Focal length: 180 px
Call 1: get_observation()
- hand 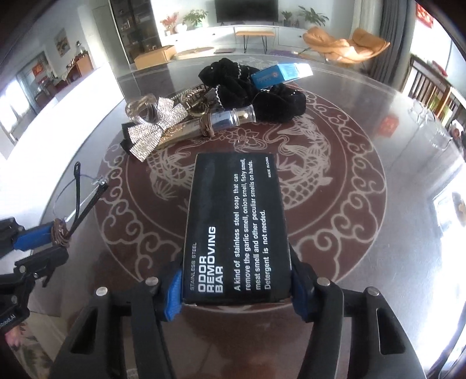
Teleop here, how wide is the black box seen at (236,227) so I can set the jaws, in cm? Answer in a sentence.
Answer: The black box seen at (236,227) is roughly 6.1 centimetres across.
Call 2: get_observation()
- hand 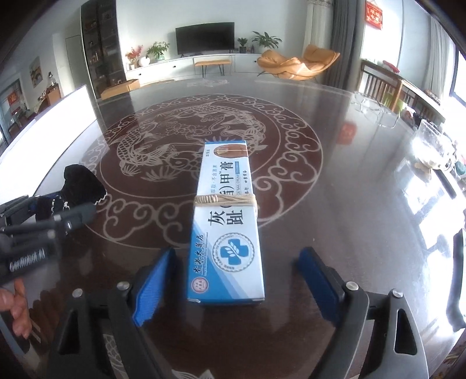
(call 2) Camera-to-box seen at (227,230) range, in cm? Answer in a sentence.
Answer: The box seen at (227,230) has a depth from the camera of 10.6 centimetres.
